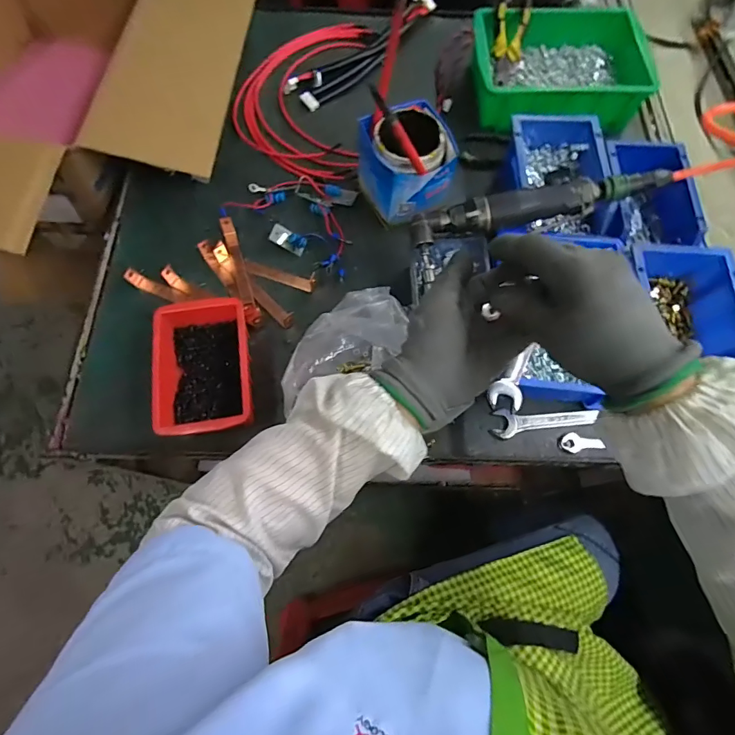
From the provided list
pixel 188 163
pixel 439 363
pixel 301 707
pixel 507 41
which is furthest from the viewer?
pixel 507 41

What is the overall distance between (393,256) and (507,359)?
26.2cm

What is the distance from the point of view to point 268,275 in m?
0.546

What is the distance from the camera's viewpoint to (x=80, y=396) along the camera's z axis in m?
0.484

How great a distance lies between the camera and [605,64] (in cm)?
64.5

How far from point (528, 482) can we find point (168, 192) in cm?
91.8

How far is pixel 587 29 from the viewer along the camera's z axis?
644 mm

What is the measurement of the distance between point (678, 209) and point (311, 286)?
47.3 centimetres

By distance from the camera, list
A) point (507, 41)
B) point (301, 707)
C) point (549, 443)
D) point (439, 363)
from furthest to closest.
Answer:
point (507, 41) > point (549, 443) > point (439, 363) > point (301, 707)

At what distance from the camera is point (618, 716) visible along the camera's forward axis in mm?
523

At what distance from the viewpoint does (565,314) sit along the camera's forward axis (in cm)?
28.0

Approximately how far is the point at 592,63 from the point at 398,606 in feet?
2.689

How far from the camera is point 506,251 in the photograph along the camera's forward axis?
0.315 meters

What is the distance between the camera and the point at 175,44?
0.633m

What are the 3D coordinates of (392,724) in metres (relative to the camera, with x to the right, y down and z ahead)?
(0.012, 0.169, 0.200)

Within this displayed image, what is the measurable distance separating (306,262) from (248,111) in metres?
0.274

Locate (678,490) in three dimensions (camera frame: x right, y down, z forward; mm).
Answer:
(183, 73, 250)

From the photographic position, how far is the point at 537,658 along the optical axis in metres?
0.464

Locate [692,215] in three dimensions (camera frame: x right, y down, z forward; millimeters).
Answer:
(401, -187, 523)

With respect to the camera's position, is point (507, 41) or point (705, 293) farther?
point (507, 41)

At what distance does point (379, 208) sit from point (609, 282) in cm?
35.8

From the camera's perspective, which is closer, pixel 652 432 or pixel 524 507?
pixel 652 432

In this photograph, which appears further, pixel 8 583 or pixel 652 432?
pixel 8 583
